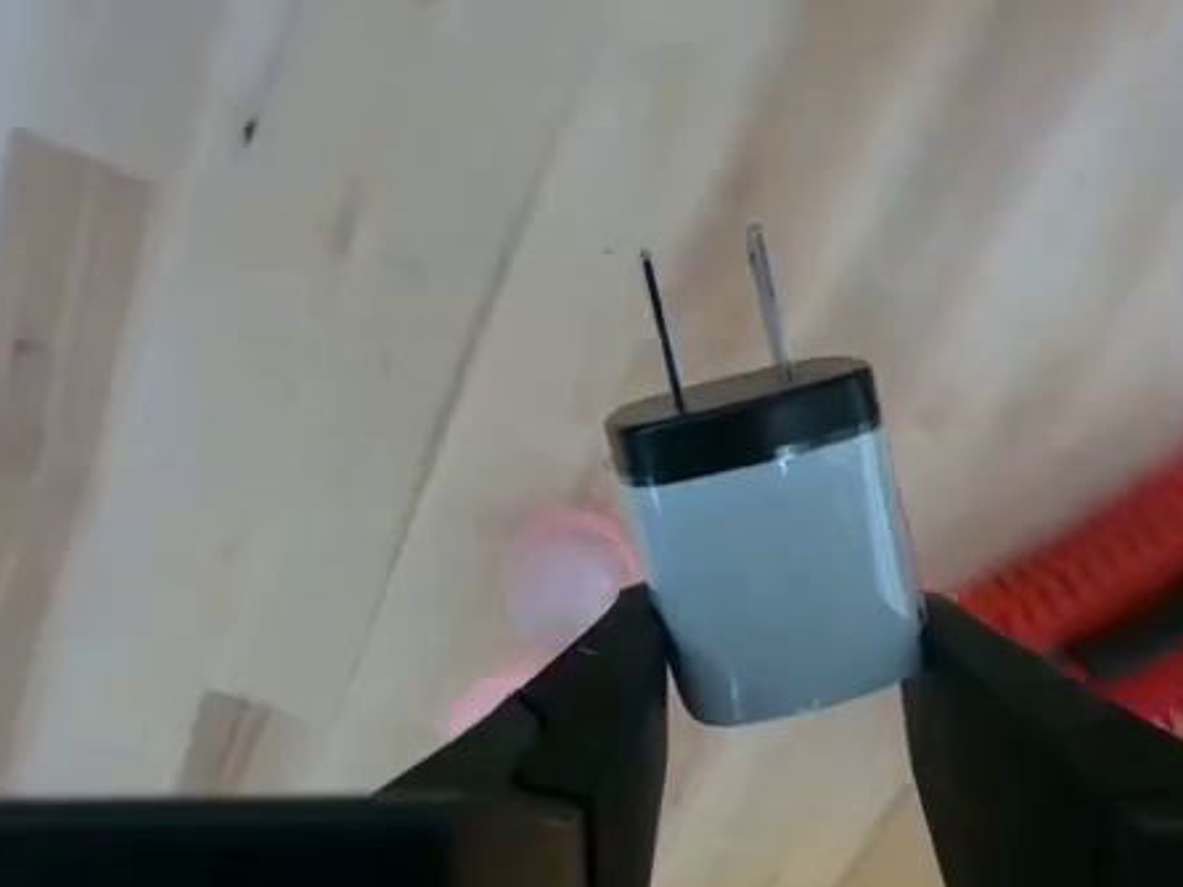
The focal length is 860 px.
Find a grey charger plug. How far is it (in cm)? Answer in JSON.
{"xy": [752, 462], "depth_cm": 8.6}
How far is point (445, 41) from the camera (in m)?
0.230
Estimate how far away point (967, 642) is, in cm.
8.9
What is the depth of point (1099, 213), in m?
0.257
